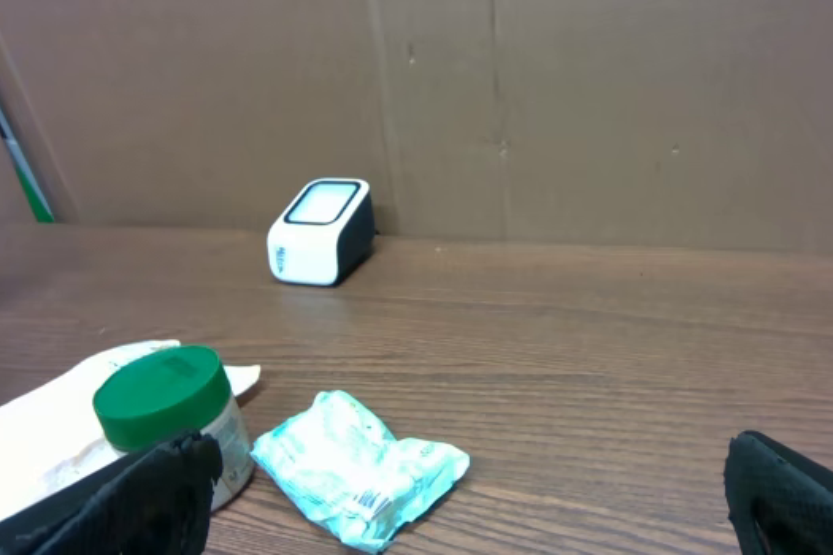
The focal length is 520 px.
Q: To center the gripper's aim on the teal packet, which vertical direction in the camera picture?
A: down
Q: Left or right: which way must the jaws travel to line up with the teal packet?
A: left
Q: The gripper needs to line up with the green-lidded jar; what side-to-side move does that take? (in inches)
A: 6.8 inches left
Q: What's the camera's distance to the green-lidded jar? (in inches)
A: approximately 11.0 inches
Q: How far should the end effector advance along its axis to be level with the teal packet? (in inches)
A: approximately 5.7 inches
